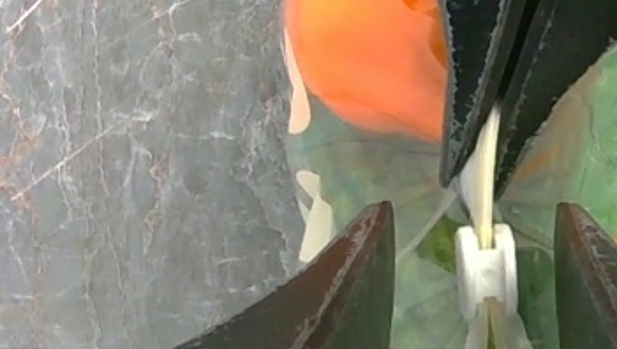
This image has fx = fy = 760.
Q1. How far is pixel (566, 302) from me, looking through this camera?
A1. Approx. 0.119 m.

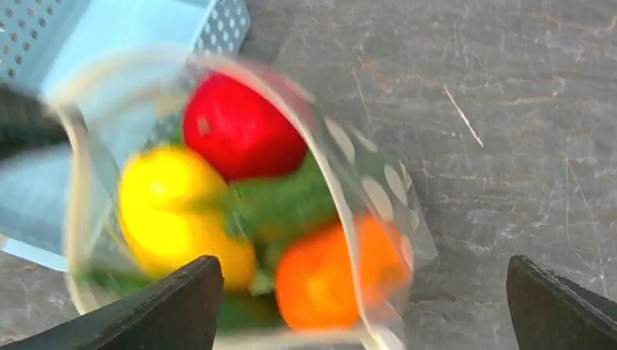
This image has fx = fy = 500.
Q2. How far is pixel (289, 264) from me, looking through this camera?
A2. Approx. 0.261 m.

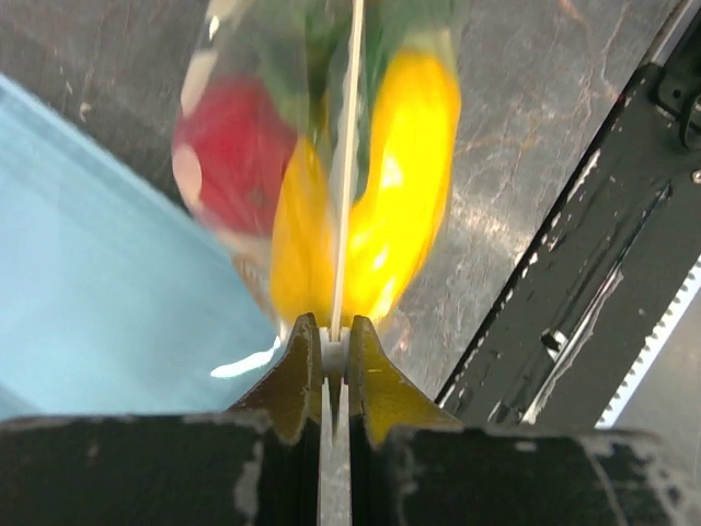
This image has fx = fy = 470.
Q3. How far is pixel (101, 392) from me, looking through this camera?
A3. Approx. 0.344 m.

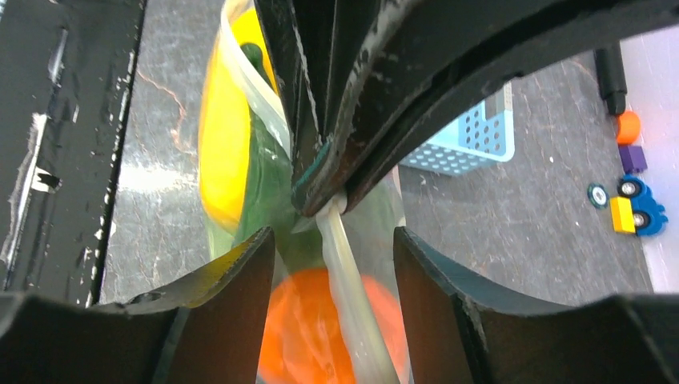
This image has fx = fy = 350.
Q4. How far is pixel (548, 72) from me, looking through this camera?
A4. Approx. 0.554 m.

